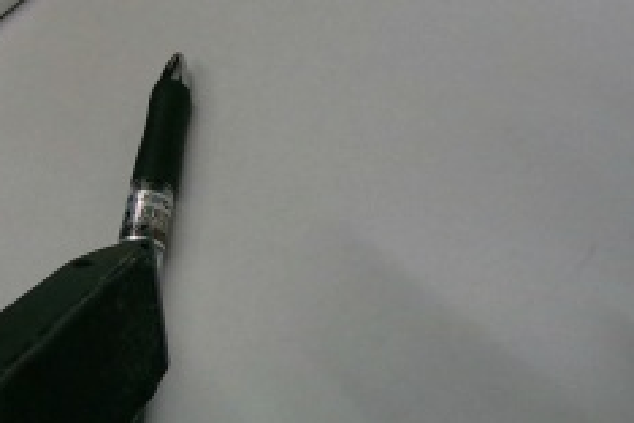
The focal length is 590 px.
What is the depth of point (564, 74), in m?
0.161
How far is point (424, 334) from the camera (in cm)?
12.9
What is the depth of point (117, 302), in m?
0.075
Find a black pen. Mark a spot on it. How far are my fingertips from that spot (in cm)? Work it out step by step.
Where the fingertips would meet: at (438, 250), depth ≈ 11.2 cm
Black pen: at (155, 177), depth ≈ 15.7 cm
Ahead = object depth − fingertip depth = 15.7 − 11.2 = 4.5 cm
Right of the fingertips ≈ -7.2 cm
Down from the fingertips ≈ -1.7 cm
Distance = √(ahead² + right² + down²) = √(4.5² + (-7.2)² + (-1.7)²) = 8.7 cm
